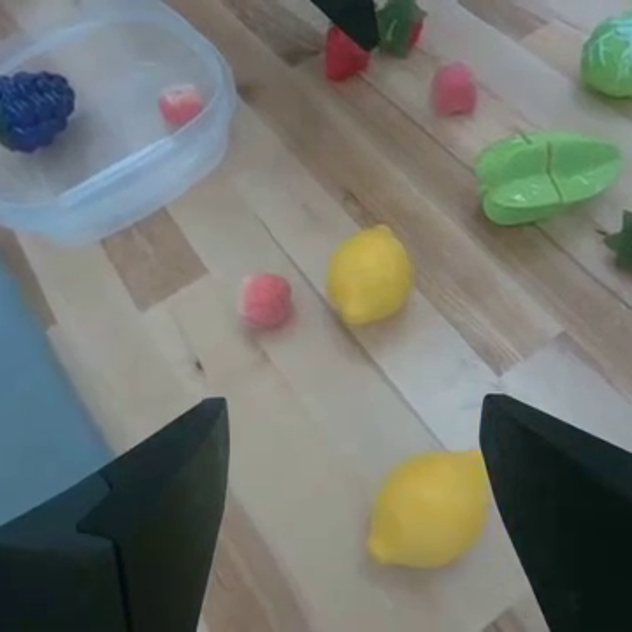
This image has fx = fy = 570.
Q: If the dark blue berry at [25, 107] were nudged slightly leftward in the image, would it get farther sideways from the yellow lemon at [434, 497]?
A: yes
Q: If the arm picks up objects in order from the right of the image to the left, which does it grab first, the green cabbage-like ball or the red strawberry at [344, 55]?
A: the green cabbage-like ball
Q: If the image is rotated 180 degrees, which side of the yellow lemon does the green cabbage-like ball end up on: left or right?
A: left
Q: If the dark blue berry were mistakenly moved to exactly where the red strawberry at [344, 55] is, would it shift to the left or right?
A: right
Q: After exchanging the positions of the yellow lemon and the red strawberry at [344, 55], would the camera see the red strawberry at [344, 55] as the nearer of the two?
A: yes
